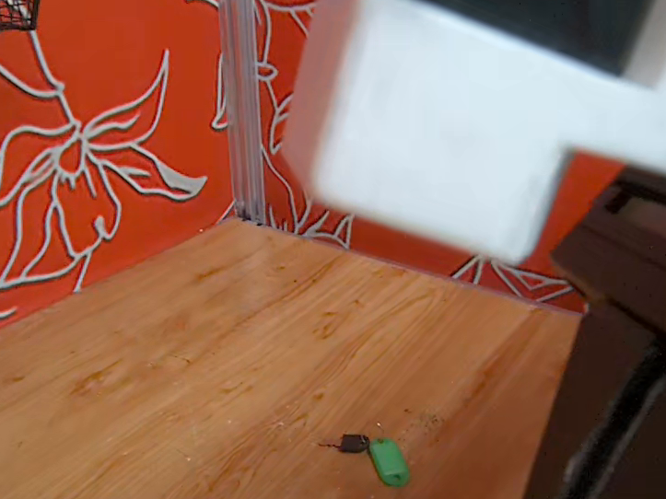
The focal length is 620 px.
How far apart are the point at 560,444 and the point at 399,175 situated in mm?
74

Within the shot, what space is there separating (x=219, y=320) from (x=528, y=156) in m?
0.621

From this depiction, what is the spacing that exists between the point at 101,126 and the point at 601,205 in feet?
2.336

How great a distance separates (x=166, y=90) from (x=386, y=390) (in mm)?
494

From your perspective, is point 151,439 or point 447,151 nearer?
point 447,151

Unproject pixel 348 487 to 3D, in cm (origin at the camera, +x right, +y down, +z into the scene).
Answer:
(1.2, 16.6, 44.1)

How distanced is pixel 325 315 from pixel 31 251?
1.108 feet

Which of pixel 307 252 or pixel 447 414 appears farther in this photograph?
pixel 307 252

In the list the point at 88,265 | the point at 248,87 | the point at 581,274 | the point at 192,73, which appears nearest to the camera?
the point at 581,274

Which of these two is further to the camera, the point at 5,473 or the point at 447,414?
the point at 447,414

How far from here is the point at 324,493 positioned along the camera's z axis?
1.431 ft

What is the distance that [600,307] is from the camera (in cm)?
12.3

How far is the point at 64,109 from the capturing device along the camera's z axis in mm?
714

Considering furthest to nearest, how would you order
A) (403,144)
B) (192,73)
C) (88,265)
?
(192,73)
(88,265)
(403,144)

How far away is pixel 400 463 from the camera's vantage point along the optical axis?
1.510 feet

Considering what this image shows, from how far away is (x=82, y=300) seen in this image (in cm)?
70.3

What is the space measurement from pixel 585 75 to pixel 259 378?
0.527 metres

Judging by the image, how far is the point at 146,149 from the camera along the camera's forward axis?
820 millimetres

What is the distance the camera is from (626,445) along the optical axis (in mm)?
101

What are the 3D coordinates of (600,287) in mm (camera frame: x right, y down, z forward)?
(53, 8, 123)

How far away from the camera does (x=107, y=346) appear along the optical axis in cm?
61.5

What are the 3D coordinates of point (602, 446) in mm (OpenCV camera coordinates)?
(49, 34, 109)

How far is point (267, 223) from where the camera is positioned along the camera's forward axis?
100.3 centimetres
